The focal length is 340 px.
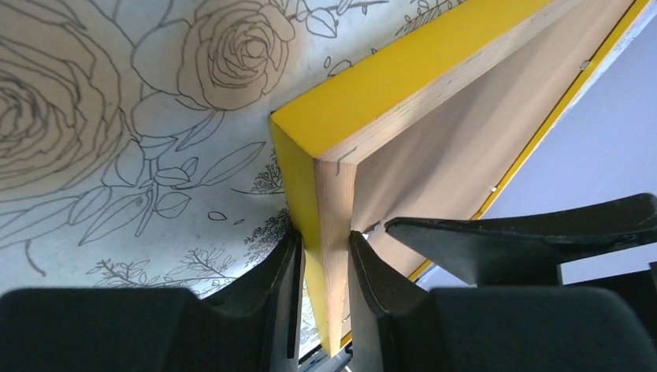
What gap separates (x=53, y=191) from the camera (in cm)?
6.3

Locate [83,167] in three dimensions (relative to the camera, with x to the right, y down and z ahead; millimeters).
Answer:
(-47, -4, 64)

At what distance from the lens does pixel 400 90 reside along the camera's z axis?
9.3 centimetres

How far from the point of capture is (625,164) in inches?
23.60

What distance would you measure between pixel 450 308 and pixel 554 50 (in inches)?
9.37

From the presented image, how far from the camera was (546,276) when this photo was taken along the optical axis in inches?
6.90

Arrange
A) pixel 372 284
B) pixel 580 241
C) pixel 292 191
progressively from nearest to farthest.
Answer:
pixel 372 284 → pixel 292 191 → pixel 580 241

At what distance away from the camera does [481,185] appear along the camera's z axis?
1.161 ft

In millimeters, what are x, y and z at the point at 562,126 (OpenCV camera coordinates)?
(447, -114, 643)

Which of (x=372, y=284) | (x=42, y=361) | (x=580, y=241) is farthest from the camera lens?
(x=580, y=241)

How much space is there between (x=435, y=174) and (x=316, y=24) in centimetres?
14.8

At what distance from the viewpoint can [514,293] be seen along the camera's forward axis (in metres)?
0.033

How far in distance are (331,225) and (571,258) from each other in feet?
0.411

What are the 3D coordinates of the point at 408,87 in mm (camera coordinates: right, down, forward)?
(22, -27, 94)

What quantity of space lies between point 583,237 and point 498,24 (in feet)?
0.341

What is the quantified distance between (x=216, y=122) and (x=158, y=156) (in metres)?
0.015

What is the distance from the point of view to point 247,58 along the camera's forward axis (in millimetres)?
73

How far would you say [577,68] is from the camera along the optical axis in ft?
0.961

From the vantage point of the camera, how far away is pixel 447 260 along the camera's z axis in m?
0.192

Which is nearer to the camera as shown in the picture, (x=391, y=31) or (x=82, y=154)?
(x=82, y=154)

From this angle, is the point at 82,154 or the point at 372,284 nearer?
the point at 82,154

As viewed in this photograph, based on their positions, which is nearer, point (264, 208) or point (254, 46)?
point (254, 46)
